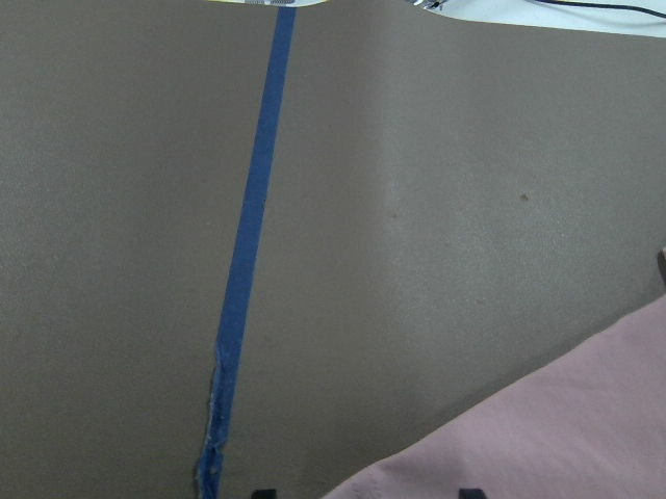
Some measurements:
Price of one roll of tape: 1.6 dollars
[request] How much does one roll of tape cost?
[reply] One roll of tape costs 1.6 dollars.
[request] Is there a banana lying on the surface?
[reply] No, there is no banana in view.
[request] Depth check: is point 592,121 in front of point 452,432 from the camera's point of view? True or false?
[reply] false
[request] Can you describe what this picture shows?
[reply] A plain grey surface with a strip of blue tape running down its left side, a pale pink cloth at the lower right, and part of a dark cable at the top.
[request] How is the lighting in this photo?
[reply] Rather dim and muted
